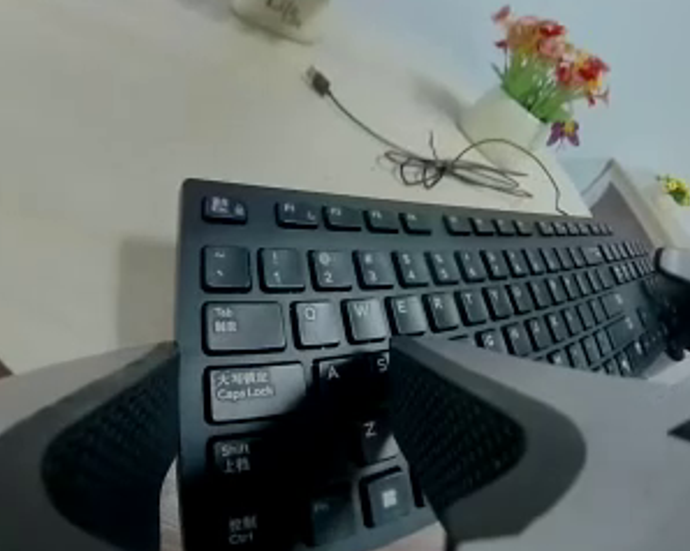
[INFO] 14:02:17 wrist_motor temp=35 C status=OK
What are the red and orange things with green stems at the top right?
They're a bunch of flowers in a white pot.
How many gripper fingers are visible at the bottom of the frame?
There are two gripper fingers.
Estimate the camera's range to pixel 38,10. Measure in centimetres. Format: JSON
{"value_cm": 16.5}
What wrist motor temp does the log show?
35 C
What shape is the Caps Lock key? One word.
Rectangular
